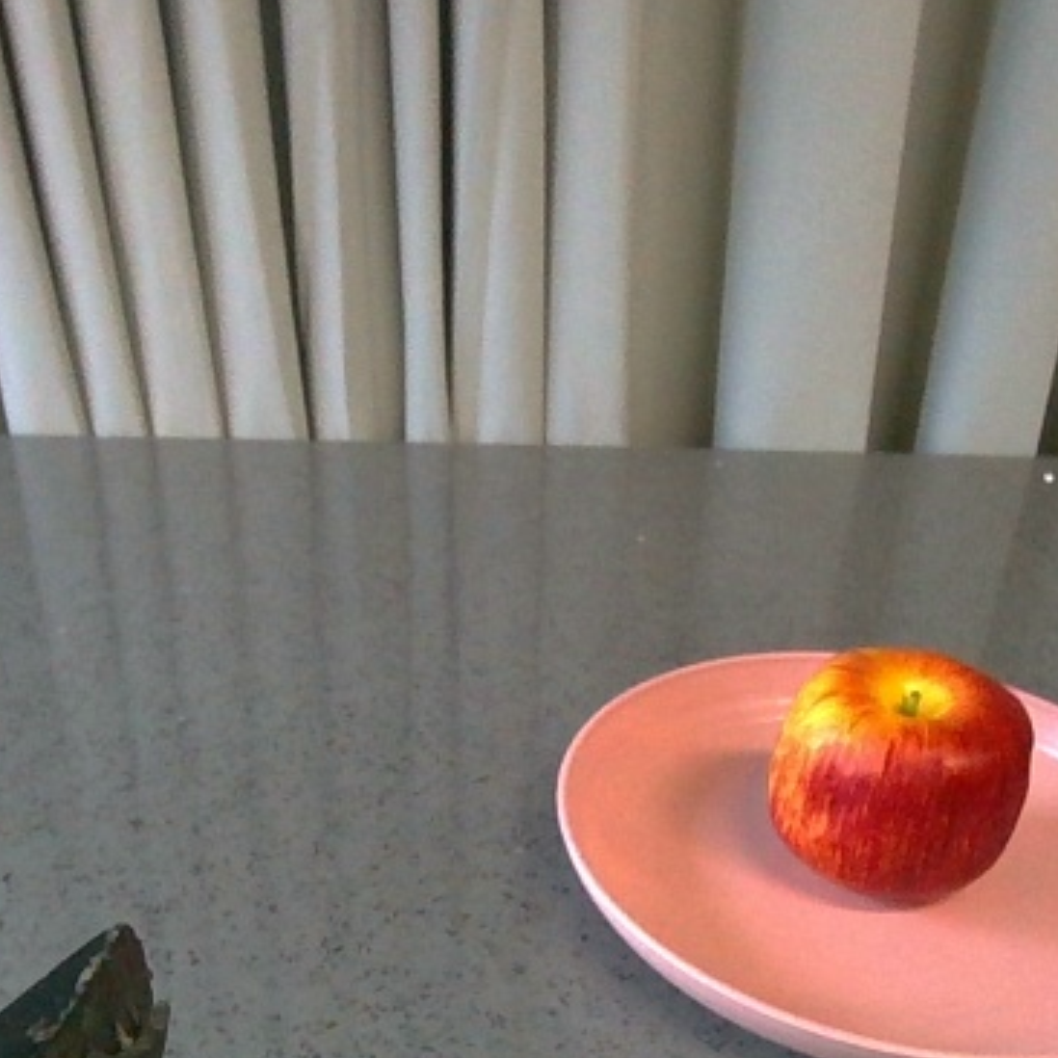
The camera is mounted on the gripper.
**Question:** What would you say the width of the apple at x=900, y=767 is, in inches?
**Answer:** 2.6

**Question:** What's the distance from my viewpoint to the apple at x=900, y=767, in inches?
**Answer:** 11.8

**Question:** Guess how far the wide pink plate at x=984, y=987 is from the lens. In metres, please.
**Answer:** 0.310

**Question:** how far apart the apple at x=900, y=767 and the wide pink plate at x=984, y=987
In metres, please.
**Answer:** 0.066

